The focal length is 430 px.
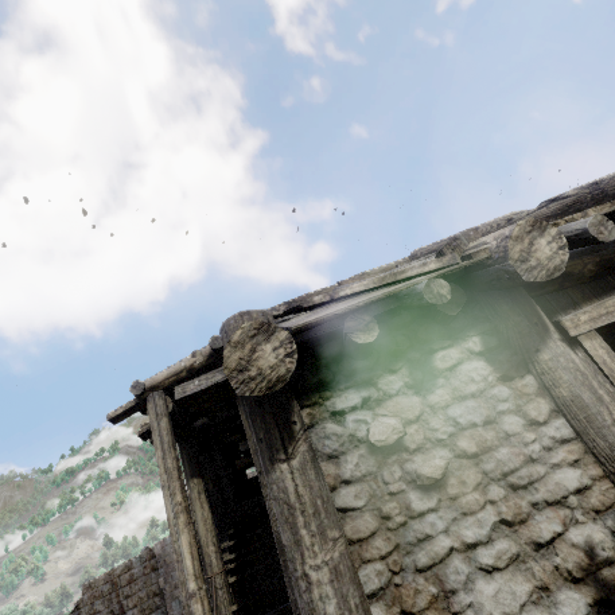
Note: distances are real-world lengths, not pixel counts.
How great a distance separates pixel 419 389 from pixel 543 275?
144 centimetres

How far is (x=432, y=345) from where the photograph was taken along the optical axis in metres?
4.14

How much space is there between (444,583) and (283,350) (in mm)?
2006

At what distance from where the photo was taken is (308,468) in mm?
3424

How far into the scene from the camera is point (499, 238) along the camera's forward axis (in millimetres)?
3869

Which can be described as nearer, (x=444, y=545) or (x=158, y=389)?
(x=444, y=545)

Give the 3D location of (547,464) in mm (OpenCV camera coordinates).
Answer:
(1940, 1275, 3551)

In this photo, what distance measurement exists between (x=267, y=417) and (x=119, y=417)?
731cm

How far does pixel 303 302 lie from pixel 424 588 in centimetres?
325

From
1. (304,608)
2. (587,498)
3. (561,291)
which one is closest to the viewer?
(304,608)

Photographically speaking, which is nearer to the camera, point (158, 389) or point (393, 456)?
point (393, 456)

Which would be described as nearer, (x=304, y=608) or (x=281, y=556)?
(x=304, y=608)

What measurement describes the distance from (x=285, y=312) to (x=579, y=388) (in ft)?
11.0

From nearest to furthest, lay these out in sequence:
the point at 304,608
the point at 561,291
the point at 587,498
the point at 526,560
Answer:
the point at 304,608, the point at 526,560, the point at 587,498, the point at 561,291

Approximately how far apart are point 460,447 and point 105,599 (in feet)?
73.6

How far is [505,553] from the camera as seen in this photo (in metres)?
3.22

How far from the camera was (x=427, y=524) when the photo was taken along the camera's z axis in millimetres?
3328

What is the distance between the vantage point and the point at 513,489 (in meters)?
3.46

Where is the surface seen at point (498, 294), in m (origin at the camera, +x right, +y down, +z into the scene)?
(1.87, -0.13, 4.24)

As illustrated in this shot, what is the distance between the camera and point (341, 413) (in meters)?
3.79

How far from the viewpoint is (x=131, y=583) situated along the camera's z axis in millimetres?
19276

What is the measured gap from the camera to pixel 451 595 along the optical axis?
10.1 ft

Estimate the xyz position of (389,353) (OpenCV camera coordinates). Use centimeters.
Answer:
(78, 43, 410)
